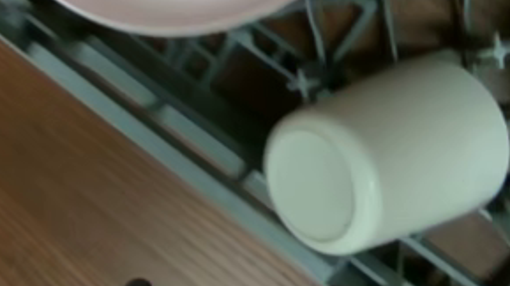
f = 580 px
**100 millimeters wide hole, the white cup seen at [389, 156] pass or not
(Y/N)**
Y

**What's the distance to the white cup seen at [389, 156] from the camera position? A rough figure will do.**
About 211 millimeters

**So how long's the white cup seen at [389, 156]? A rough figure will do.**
About 101 millimeters

